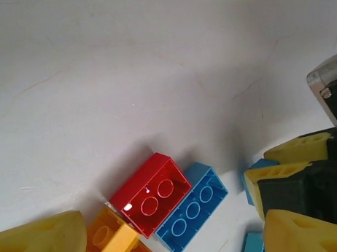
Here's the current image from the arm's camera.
Question: Out of the long blue brick located at x=193, y=208 and the red brick located at x=152, y=193, which is closer to the end effector?
Answer: the red brick

